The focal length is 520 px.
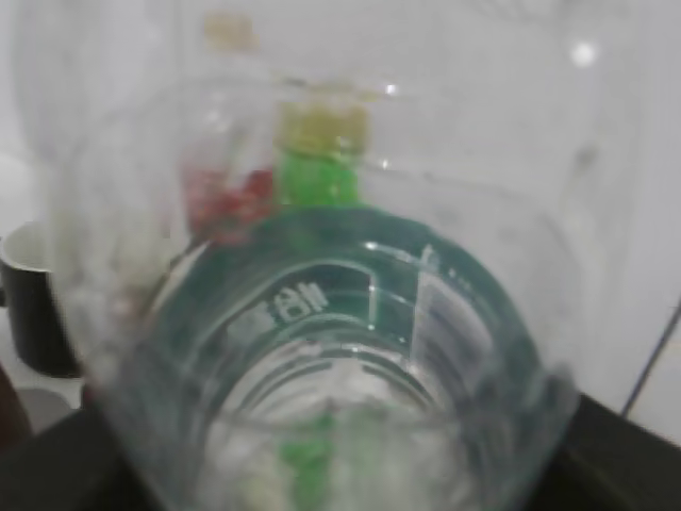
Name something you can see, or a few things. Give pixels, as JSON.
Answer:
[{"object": "cestbon", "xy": [341, 352]}]

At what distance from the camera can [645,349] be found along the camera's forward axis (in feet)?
0.988

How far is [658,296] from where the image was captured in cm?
28.5

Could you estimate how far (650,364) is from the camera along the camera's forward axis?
0.994 feet

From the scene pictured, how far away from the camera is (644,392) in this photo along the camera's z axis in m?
0.312
